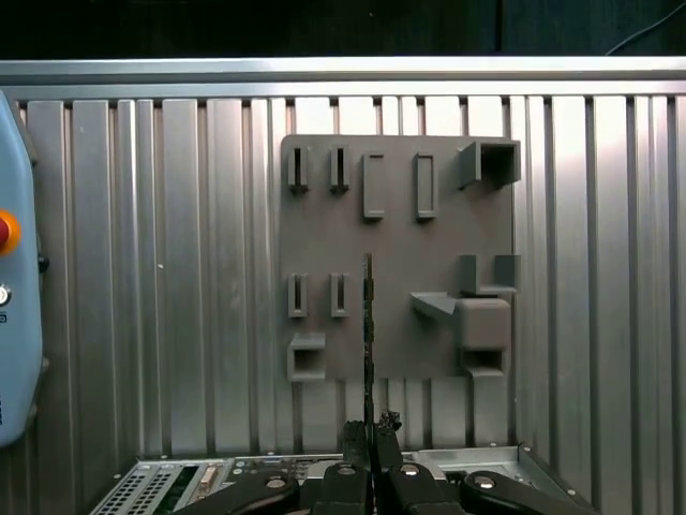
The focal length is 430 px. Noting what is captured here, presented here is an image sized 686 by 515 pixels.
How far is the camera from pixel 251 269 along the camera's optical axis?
380 mm

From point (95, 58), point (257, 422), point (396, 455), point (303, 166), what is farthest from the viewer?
point (95, 58)

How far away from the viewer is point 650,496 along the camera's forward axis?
39.6 cm

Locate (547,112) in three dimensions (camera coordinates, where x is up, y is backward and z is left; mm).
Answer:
(141, -393, -192)

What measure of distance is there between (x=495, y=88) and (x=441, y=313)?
9.07 inches

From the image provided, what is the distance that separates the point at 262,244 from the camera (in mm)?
380

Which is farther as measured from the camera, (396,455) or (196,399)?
(196,399)

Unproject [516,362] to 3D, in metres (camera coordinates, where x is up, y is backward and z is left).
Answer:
(-0.091, -0.391, -0.161)

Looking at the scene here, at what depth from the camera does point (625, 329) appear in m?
0.394

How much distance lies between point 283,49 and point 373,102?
928mm

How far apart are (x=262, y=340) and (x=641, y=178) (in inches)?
15.08

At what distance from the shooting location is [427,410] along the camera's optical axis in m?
0.390

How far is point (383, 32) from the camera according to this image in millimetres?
1196

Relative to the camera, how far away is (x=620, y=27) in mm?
1247

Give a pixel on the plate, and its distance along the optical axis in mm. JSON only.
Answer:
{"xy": [397, 231], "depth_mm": 378}

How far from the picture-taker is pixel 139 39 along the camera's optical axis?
1158 millimetres

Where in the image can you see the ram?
[368, 322]

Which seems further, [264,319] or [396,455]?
[264,319]

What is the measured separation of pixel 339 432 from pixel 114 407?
0.204 m
